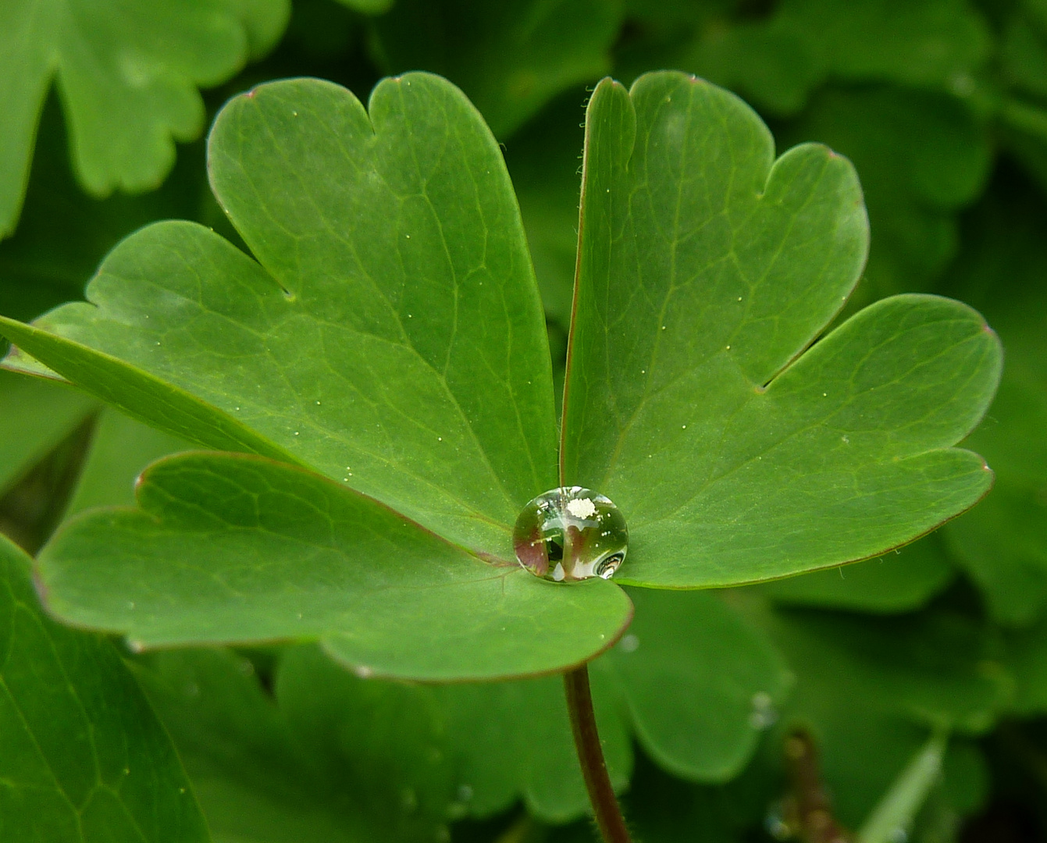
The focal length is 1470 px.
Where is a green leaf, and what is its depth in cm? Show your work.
Position in the image: (311, 579)
Endpoints: (55, 537), (617, 629)
Span in the image = sqrt((617 - 55)^2 + (629 - 537)^2) = 569 px
Physical span ≈ 2.4 cm
Depth = focal length * physical span / span in the image = 1470 * 2.4 / 569 = 6.2 cm
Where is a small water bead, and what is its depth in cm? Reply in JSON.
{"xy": [571, 535], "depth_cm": 6.7}
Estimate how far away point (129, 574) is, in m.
0.059
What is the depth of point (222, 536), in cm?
6.2
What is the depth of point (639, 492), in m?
0.072
